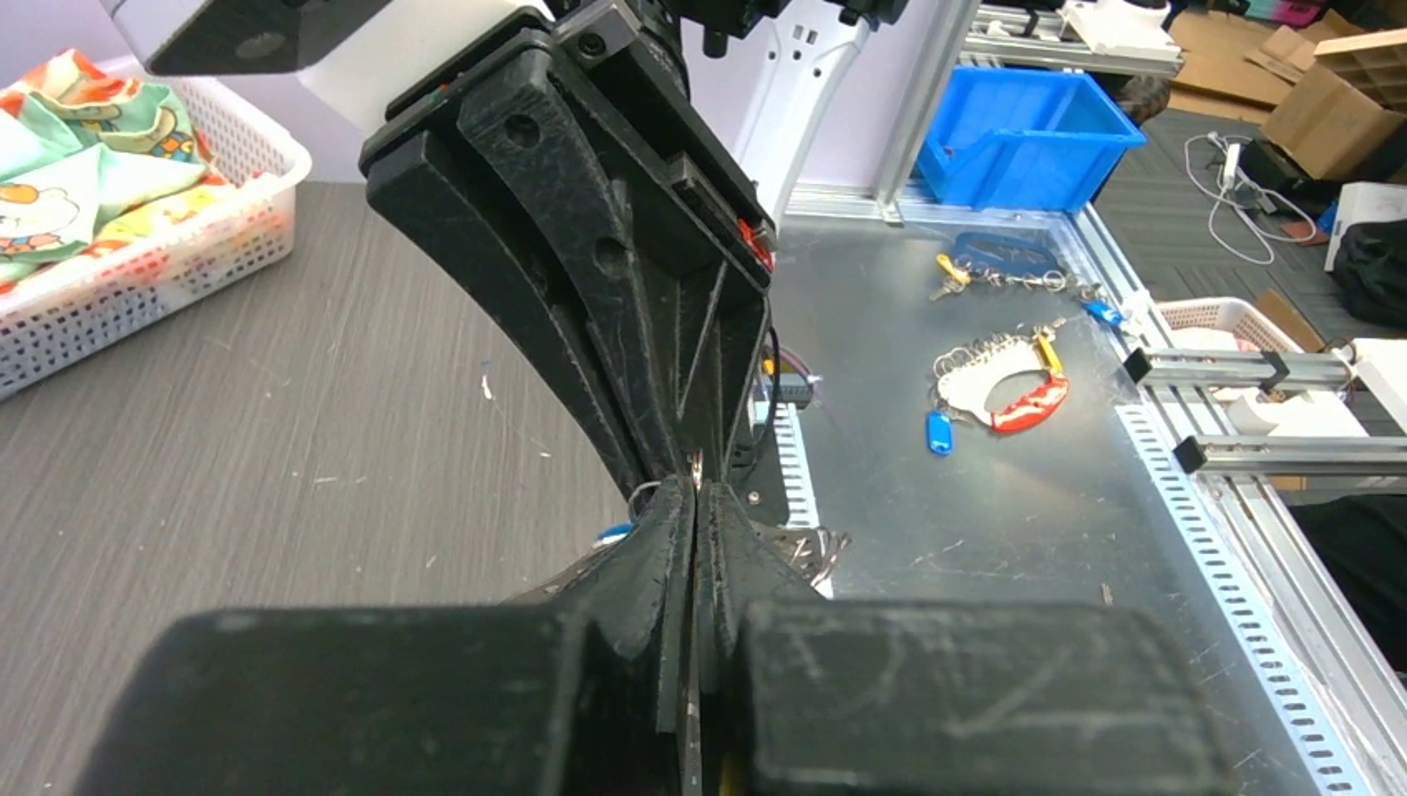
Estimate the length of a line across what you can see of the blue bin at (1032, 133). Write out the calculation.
True span ≈ 18.1 cm
Edges: (1028, 209), (1036, 71)
Apparent span = √((1036 - 1028)² + (209 - 71)²) = 138 px
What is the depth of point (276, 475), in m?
0.559
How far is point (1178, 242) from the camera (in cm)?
240.8
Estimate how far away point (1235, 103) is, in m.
3.218
